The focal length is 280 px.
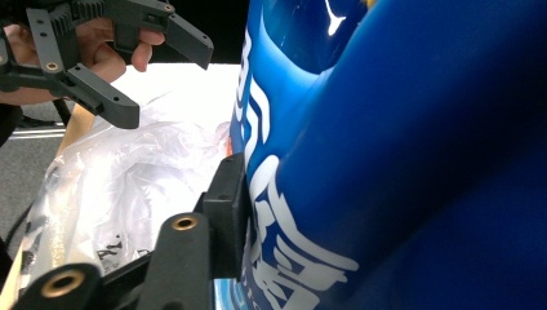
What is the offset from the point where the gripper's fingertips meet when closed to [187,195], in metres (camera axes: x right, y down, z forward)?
(-0.076, 0.026, 0.108)

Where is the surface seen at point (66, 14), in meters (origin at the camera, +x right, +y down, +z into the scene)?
(-0.127, -0.086, 0.171)

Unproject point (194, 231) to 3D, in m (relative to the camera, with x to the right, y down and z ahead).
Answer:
(-0.018, 0.018, 0.066)

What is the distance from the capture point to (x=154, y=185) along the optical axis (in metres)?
0.221

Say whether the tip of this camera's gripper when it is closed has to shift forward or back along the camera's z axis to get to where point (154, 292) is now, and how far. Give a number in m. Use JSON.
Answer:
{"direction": "back", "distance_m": 0.063}

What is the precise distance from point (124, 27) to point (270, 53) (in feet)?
0.597

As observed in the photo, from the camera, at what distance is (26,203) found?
0.894 metres

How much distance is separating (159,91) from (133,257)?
7.63 inches

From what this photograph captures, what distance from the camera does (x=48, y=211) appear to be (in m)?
0.159

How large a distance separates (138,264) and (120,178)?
0.165m

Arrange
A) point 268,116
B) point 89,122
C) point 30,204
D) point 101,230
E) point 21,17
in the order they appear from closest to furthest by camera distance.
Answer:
point 268,116 → point 21,17 → point 101,230 → point 89,122 → point 30,204

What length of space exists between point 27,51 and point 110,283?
0.174 meters

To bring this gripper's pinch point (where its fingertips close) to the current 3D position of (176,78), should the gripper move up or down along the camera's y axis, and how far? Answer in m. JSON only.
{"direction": "up", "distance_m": 0.098}

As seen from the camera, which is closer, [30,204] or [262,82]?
[262,82]

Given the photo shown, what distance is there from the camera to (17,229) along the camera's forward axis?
33.05 inches

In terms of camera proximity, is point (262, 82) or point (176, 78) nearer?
point (262, 82)

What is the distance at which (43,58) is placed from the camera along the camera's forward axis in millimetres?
147

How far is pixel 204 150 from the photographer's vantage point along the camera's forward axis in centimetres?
22.9

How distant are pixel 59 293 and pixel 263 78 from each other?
2.59 inches

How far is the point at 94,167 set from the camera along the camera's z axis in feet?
0.620

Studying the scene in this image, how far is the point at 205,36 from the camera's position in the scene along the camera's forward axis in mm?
210

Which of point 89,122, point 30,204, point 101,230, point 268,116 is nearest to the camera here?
point 268,116

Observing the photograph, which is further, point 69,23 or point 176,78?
point 176,78

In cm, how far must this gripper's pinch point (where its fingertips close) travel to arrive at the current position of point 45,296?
8.2

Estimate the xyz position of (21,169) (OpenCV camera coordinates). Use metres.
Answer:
(-0.871, 0.052, 0.963)

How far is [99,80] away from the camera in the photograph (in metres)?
0.152
